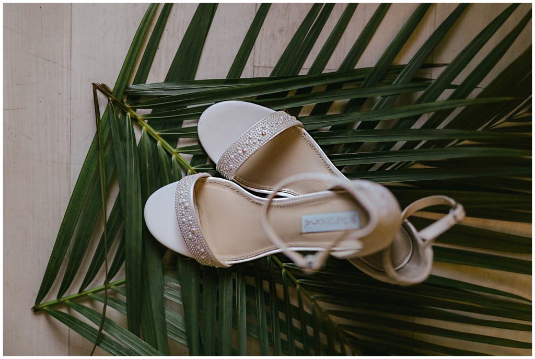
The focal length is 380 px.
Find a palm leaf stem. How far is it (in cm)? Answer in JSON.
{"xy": [145, 125], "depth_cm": 34.4}
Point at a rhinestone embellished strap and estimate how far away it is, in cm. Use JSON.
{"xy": [193, 221], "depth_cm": 31.7}
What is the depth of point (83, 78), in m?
0.358
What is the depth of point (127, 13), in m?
0.356
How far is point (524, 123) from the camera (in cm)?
32.5
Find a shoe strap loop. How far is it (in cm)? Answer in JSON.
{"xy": [322, 252], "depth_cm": 25.1}
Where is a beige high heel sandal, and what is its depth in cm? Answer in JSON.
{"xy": [296, 152], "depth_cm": 33.2}
